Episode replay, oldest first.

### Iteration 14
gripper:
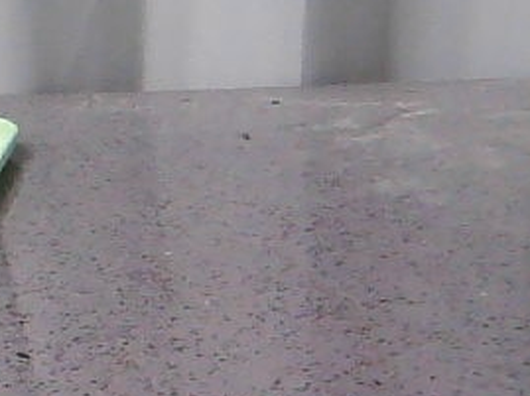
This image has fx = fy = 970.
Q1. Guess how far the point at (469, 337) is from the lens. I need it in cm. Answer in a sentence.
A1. The depth is 33.7 centimetres.

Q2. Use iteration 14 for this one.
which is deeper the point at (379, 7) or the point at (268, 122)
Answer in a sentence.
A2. The point at (379, 7) is further.

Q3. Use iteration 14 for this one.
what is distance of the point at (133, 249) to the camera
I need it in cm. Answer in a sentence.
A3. The camera is 40.6 centimetres from the point at (133, 249).


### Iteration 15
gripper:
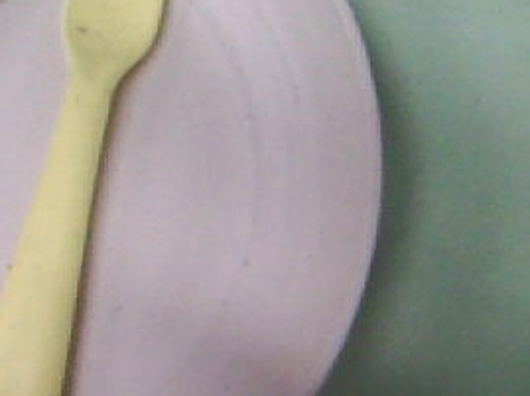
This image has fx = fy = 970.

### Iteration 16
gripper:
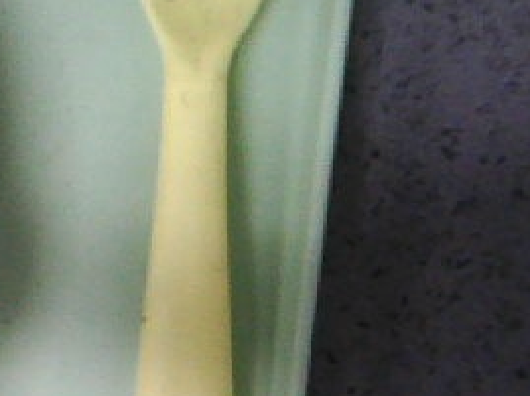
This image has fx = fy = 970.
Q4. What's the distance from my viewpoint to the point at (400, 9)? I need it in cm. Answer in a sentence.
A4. I'd estimate 19.6 centimetres.

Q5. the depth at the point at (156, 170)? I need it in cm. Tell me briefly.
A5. Depth: 19.3 centimetres.

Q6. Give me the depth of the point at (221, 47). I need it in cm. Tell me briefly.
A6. Around 18.8 centimetres.

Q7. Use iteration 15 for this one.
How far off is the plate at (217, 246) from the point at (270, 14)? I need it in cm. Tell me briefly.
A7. Estimated: 6.2 centimetres.

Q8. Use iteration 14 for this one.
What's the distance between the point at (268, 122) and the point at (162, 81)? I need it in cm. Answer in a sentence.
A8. I get 13.0 centimetres.

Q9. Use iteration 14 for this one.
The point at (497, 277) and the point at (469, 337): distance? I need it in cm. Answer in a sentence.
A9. I'd say 5.2 centimetres.

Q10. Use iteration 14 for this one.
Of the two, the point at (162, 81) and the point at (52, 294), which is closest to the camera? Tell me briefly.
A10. Looks like the point at (52, 294).

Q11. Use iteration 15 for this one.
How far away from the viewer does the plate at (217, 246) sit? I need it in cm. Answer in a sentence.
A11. It's about 25.0 centimetres away.

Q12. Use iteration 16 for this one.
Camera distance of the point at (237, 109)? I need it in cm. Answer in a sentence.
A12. It's about 19.2 centimetres away.

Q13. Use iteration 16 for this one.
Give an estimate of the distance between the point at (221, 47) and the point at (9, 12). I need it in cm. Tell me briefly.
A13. Looks like 4.4 centimetres.

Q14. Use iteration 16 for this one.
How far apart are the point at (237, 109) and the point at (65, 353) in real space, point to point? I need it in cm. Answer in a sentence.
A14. I'd say 6.0 centimetres.

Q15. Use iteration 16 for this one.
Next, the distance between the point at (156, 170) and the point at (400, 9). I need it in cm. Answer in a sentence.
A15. It comes to 5.7 centimetres.

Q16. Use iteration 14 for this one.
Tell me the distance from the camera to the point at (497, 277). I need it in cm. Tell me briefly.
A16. Around 38.2 centimetres.

